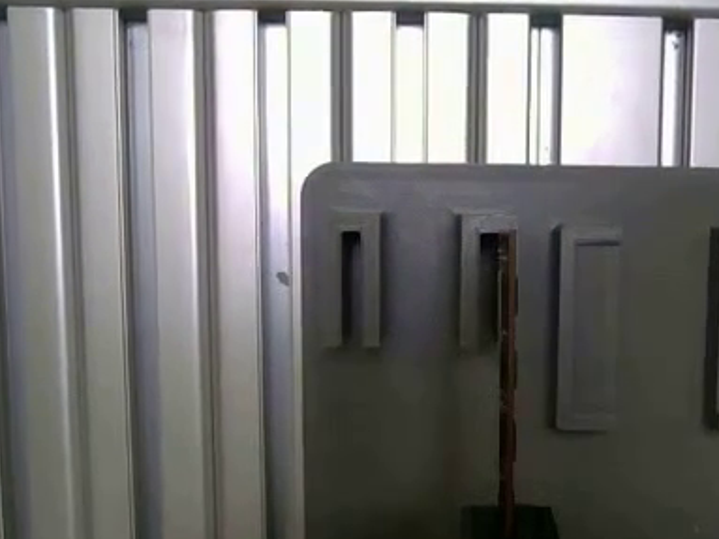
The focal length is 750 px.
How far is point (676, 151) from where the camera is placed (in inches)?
8.44

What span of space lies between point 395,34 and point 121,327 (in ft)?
0.386

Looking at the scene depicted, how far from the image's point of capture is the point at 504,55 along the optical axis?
215 mm

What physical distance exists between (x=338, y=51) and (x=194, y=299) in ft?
0.275

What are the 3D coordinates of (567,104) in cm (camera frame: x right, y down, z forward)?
(6.1, -4.8, 21.4)

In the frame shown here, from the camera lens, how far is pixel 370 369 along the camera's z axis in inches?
8.44

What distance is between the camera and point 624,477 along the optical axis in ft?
0.690

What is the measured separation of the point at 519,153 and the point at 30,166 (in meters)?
0.142

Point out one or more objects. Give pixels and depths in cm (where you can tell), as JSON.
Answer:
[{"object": "ram", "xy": [504, 374]}, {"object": "slotted holder", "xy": [485, 278], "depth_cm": 20.6}]

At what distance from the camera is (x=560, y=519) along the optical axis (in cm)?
21.2

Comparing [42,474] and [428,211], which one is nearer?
[428,211]

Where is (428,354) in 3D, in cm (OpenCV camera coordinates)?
(2.0, 2.4, 21.2)

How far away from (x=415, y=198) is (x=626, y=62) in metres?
0.074

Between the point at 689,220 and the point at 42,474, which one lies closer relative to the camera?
the point at 689,220

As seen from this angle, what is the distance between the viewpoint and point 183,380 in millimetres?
227

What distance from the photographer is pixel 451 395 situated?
0.697 feet

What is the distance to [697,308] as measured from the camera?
0.675 ft
